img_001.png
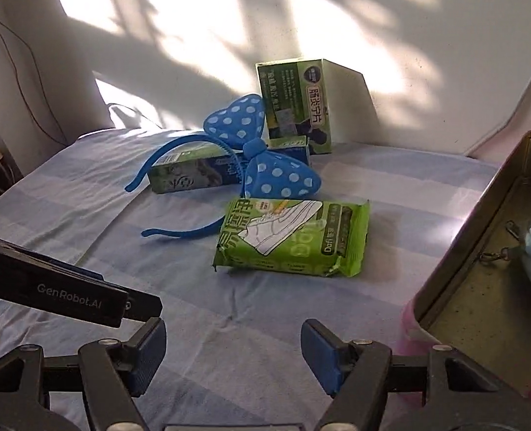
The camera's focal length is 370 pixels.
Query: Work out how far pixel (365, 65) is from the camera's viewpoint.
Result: Roughly 40.4 cm from the viewpoint.
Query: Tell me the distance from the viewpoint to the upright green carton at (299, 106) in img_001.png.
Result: The depth is 43.4 cm.
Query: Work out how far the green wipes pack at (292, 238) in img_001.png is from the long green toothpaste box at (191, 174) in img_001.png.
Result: 18.7 cm or so.
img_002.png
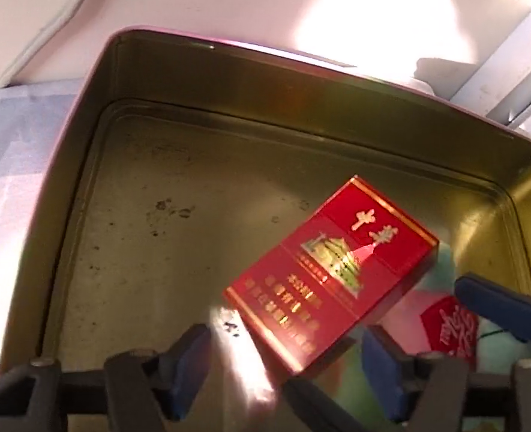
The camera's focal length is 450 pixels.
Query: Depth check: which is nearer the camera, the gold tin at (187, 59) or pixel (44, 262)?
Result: Pixel (44, 262) is the nearer one.
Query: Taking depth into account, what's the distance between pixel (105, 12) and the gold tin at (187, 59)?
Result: They're about 6.4 cm apart.
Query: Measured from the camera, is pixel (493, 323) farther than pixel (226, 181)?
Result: No
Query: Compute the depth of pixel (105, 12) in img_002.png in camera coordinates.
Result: Looks like 23.4 cm.
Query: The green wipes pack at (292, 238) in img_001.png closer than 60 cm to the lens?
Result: Yes
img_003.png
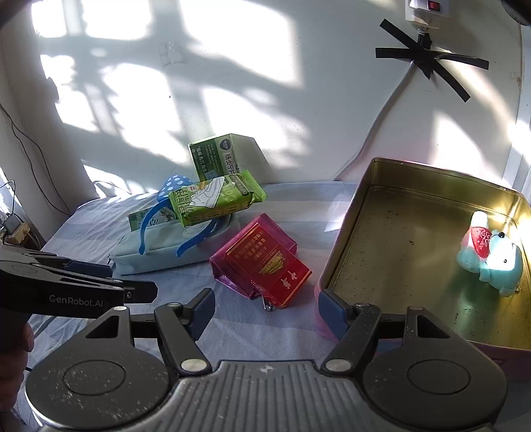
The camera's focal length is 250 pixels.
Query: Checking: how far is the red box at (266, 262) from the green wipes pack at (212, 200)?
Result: ~12.7 cm
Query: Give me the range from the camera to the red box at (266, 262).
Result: I'd say 27.4 cm.
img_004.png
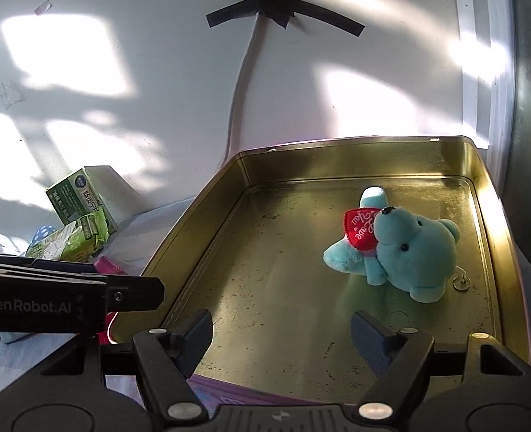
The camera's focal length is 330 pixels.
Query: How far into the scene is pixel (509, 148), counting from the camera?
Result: It's 34.2 cm away.
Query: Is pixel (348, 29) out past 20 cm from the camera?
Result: Yes
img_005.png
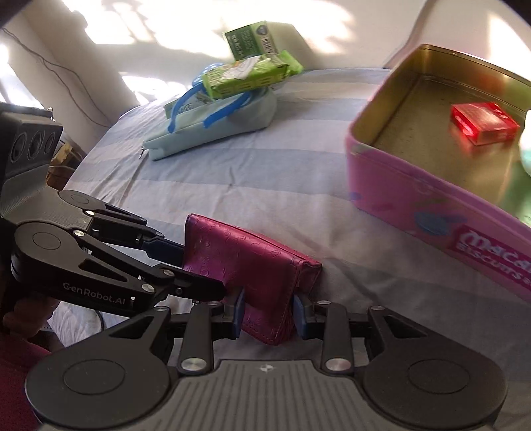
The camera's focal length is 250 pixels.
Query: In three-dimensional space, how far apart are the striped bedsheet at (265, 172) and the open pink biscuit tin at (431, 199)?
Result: approx 17.3 cm
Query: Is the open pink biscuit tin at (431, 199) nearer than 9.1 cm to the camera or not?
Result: No
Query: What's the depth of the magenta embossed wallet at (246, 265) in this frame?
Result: Approximately 13.9 cm.
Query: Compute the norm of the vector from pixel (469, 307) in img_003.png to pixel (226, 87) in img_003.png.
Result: Best guess: 49.6 cm.
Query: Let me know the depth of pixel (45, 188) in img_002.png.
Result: It's roughly 15.3 cm from the lens.
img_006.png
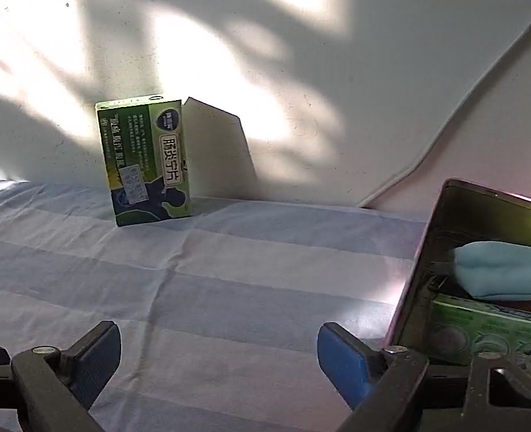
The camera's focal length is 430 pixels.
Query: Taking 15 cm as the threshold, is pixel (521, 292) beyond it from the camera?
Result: Yes
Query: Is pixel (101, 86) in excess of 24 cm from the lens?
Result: Yes
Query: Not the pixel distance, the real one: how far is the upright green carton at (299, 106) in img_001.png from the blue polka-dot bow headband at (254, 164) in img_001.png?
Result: Best guess: 10.6 cm.
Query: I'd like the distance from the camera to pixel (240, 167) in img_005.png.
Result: The depth is 27.7 cm.
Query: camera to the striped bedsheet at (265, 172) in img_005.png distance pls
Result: 26.0 cm, roughly.
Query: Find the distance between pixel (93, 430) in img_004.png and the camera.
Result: Approximately 4.5 cm.
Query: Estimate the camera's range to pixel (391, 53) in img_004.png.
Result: Maybe 38.2 cm.
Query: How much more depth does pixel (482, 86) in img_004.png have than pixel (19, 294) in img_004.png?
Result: 26.7 cm behind.
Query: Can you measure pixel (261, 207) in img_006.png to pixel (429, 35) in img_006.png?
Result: Just about 23.8 cm.
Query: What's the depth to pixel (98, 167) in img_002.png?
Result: I'd estimate 23.5 cm.
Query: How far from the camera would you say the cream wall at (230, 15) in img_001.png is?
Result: 43.7 cm from the camera.
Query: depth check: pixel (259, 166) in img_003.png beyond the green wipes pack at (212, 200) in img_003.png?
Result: Yes
